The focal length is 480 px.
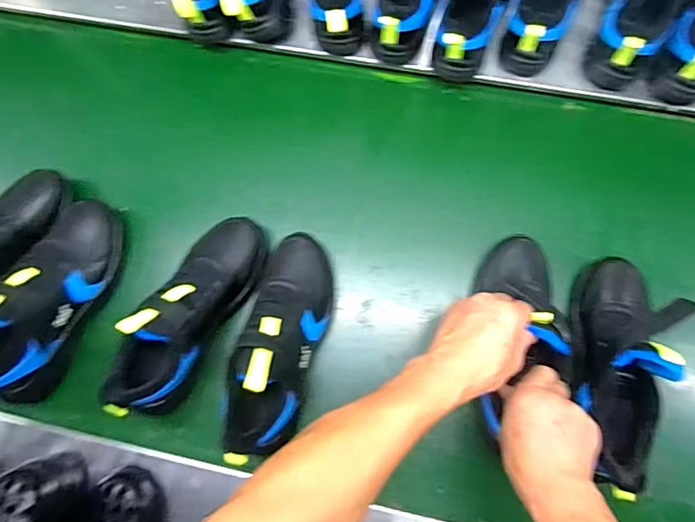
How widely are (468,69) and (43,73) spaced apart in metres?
0.672

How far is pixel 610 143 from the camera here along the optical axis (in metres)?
0.676

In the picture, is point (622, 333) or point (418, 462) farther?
point (418, 462)

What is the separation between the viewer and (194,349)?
0.576 m

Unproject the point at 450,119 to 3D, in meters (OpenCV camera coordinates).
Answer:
(0.151, -0.208, 0.684)

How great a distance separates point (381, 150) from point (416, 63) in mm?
135

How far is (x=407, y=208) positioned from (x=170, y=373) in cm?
37.0

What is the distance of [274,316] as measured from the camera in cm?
56.8

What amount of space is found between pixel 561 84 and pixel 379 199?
31.7 cm

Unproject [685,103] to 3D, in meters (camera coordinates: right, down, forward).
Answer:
(0.464, -0.216, 0.630)

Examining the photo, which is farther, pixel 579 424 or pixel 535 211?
pixel 535 211

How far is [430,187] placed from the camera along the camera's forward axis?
0.678 meters

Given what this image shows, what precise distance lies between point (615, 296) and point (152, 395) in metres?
0.562

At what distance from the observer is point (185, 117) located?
72.3cm

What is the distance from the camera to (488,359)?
0.419 metres

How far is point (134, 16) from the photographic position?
2.452 ft

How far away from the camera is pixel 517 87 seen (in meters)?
0.677

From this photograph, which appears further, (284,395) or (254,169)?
(254,169)

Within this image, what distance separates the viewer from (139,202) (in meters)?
0.695

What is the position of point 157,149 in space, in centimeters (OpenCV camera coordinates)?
(-28.3, -16.7, 71.4)

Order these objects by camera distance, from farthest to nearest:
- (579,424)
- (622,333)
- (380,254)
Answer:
(380,254)
(622,333)
(579,424)

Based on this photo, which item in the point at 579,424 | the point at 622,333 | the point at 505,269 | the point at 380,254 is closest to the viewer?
the point at 579,424

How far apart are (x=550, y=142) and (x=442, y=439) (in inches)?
17.07
